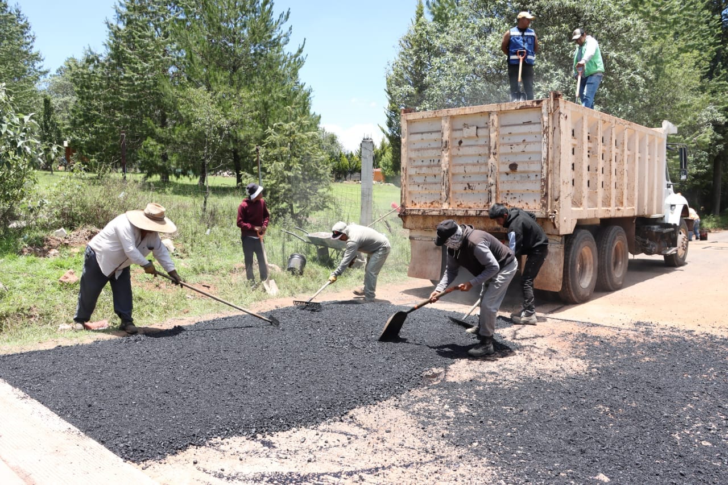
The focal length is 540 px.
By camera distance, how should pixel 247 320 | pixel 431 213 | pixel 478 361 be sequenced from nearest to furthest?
pixel 478 361 < pixel 247 320 < pixel 431 213

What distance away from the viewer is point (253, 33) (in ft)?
63.5

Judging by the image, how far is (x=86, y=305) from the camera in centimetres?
583

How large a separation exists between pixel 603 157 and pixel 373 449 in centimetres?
628

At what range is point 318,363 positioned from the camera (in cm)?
479

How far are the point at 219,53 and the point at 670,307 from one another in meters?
16.8

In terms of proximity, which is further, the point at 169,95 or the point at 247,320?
the point at 169,95

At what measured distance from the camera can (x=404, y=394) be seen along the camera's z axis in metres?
4.33

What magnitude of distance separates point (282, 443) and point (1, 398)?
2.14 m

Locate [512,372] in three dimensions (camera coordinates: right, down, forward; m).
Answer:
(1.34, 1.17, 4.85)

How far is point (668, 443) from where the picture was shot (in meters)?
3.41

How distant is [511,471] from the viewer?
306 cm

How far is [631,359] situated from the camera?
17.1 ft

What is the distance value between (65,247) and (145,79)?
15.3m

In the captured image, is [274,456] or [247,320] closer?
[274,456]

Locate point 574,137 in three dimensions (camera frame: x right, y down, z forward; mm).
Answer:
(2755, -1372, 7027)

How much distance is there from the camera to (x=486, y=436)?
3.52 metres

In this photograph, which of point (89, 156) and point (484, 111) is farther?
point (89, 156)

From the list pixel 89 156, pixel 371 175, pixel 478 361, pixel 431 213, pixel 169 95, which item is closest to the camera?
pixel 478 361

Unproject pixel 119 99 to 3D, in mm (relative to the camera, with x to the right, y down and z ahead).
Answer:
(-9961, -5821, 21859)

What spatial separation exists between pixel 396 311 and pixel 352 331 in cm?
112

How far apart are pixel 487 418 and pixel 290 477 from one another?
153 centimetres

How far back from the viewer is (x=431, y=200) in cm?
768
